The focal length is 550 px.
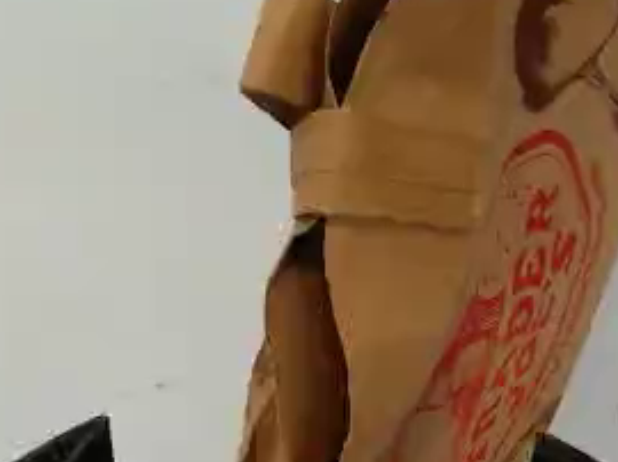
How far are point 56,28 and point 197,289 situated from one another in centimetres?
23.0

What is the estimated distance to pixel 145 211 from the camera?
0.439 metres

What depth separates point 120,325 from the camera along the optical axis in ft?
1.447

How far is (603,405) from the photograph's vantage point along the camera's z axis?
36.1cm

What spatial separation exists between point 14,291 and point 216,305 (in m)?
0.179

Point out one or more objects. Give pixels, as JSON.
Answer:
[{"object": "creased brown paper bag", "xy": [399, 330]}]

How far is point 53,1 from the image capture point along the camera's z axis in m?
0.459

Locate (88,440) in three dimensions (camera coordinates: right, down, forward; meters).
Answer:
(-0.066, 0.062, 0.156)

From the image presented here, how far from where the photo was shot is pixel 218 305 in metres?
0.424

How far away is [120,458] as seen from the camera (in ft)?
1.438

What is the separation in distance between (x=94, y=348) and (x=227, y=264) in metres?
0.136

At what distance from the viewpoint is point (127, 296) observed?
1.445ft

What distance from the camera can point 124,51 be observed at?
0.445 metres

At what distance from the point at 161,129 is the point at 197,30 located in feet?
0.248

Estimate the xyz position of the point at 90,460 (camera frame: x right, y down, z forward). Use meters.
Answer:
(-0.066, 0.069, 0.158)
